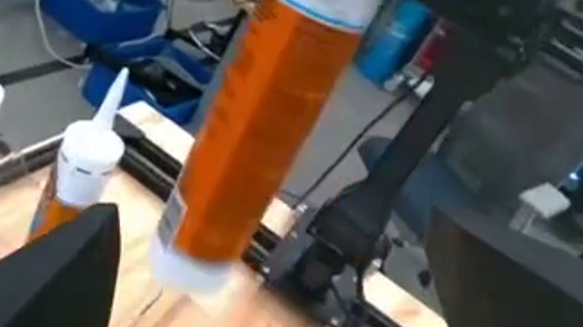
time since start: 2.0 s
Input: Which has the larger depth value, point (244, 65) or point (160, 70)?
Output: point (160, 70)
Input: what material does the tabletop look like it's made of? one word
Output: wood
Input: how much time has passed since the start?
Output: 2.0 seconds
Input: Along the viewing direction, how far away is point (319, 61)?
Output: 0.25m
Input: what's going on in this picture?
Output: a big orange tube with white ends is between the dark gripper fingers above a light wooden surface, with another tube with a white nozzle to the left and a cluttered floor behind.
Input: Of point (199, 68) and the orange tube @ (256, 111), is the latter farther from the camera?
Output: nope
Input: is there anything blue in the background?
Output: yes, there are blue bins in the background.
